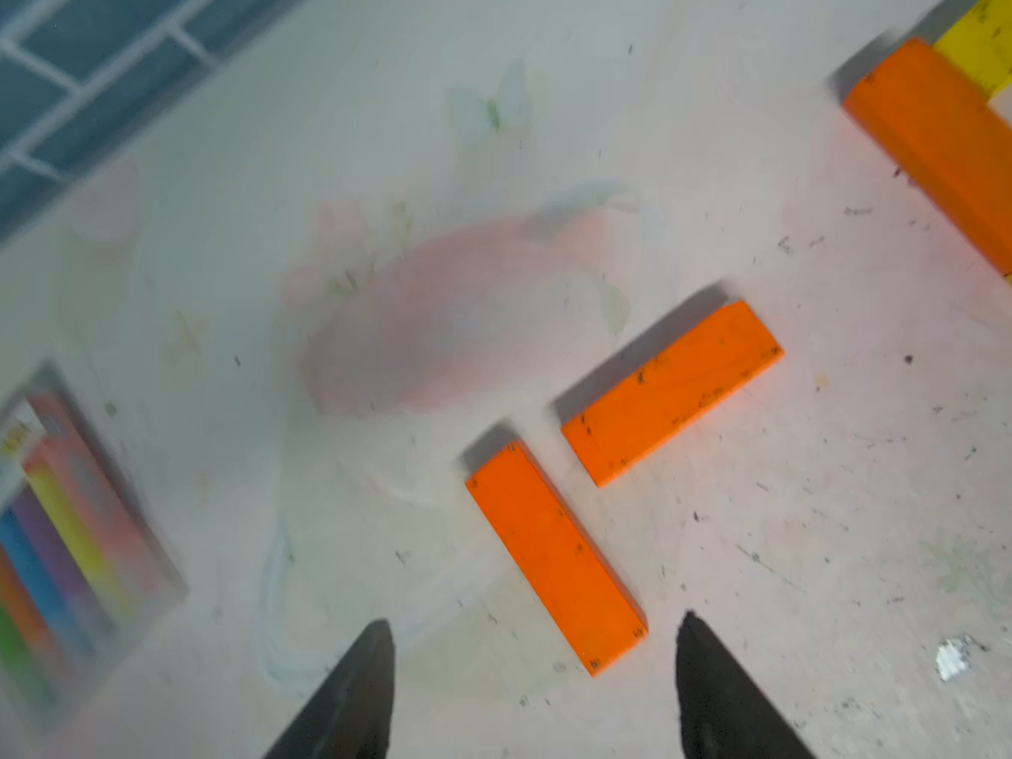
viewer distance to the orange wooden bar at (x=729, y=348) = 19.8 cm
approx. length of the orange wooden bar at (x=729, y=348) = 8.8 cm
the orange block at (x=923, y=110) z-depth = 18.9 cm
